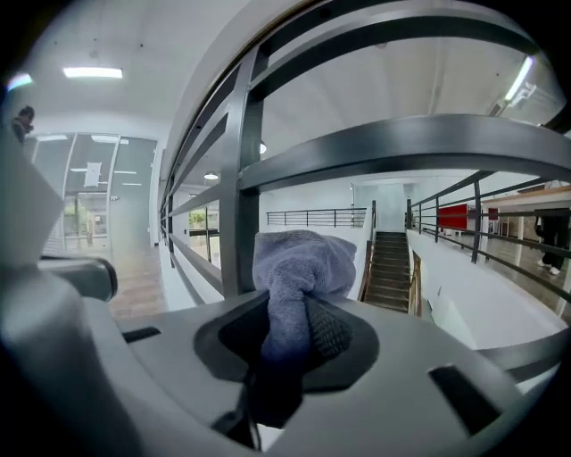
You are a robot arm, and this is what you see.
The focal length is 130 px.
* **camera depth of point (x=274, y=219):** 8.89 meters.
* **point (x=393, y=228) distance from viewpoint:** 5.83 meters.
* **extra camera distance point (x=290, y=220) compared to point (x=410, y=254):** 4.60 meters.
* **camera depth of point (x=186, y=150):** 0.60 meters.
* **viewer distance to point (x=387, y=115):** 2.89 meters.
